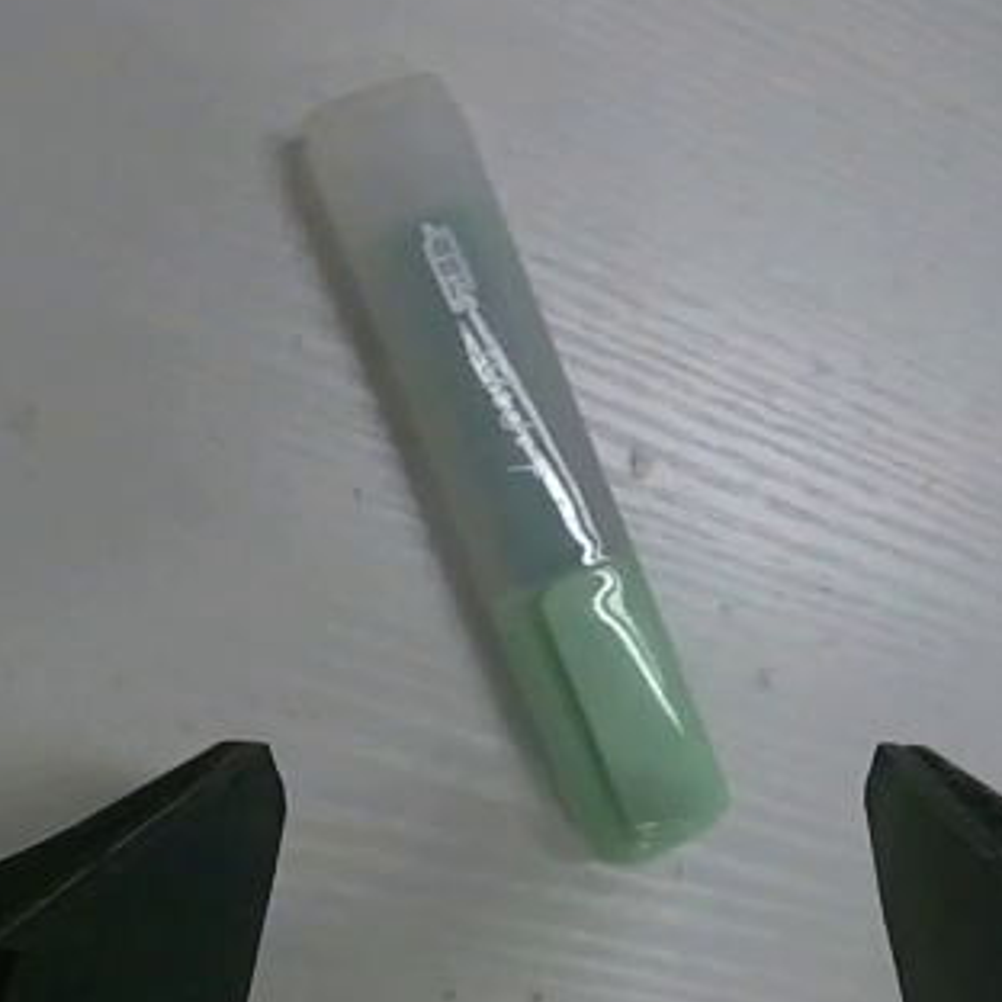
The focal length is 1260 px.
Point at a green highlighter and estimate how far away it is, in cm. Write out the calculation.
Location: (515, 553)
Edges: (358, 93), (657, 855)
Span in pixels = √((657 − 358)² + (855 − 93)²) = 819 px
Physical span ≈ 11.7 cm
Depth = focal length × physical span ÷ span in pixels = 1260 × 11.7 ÷ 819 = 18.0 cm
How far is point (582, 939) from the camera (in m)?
0.196
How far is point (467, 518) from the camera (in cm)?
18.1
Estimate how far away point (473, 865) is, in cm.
19.0
